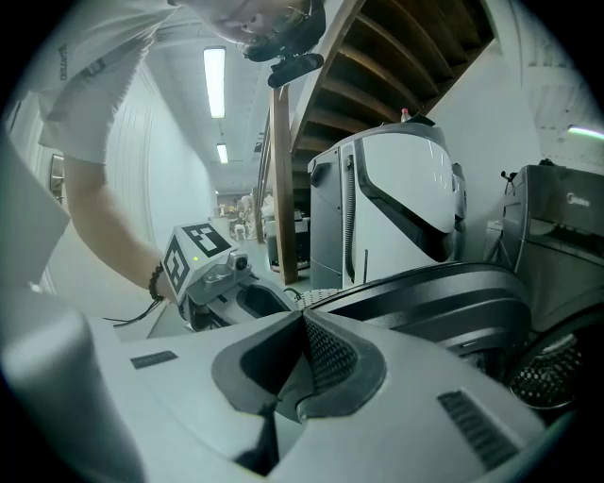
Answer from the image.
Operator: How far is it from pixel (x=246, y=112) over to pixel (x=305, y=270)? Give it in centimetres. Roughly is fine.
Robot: 265 centimeters
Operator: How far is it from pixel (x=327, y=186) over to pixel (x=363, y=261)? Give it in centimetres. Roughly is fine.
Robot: 38 centimeters
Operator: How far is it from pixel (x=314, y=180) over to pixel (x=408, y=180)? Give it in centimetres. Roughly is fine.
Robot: 45 centimeters
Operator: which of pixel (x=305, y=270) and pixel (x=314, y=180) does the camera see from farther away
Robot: pixel (x=305, y=270)
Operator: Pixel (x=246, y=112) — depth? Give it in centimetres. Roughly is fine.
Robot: 180 centimeters
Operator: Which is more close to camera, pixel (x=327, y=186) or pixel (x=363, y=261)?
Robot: pixel (x=363, y=261)
